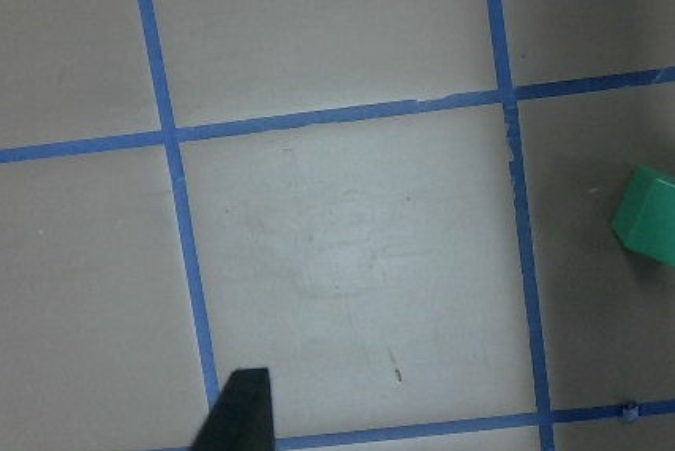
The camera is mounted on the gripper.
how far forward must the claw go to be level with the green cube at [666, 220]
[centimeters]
About 30.0 centimeters along the axis.
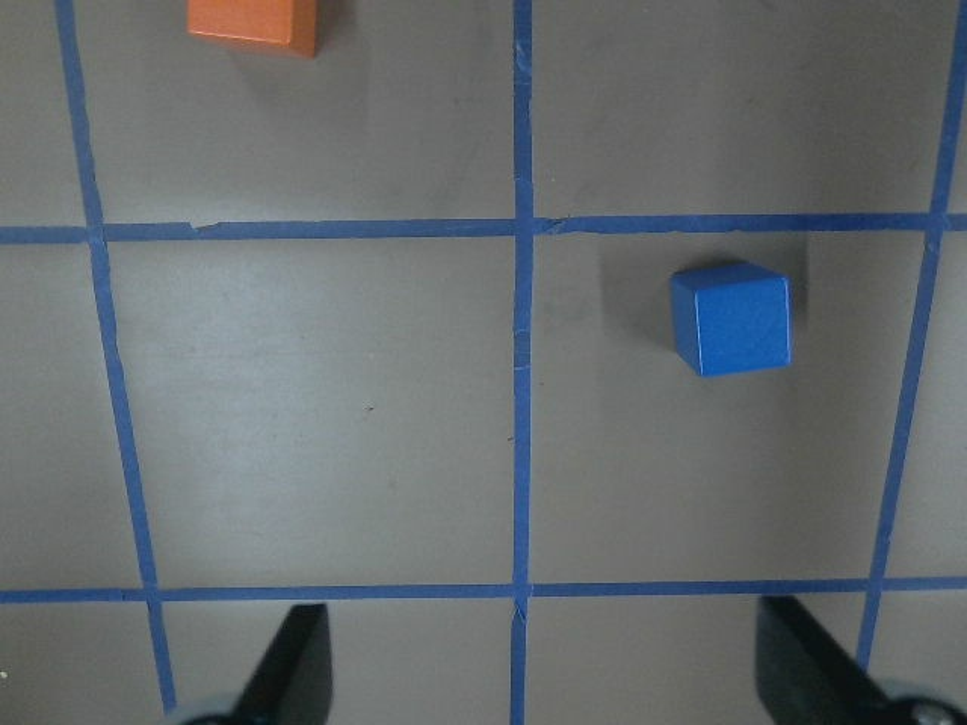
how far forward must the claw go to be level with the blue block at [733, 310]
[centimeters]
About 21.3 centimeters along the axis.
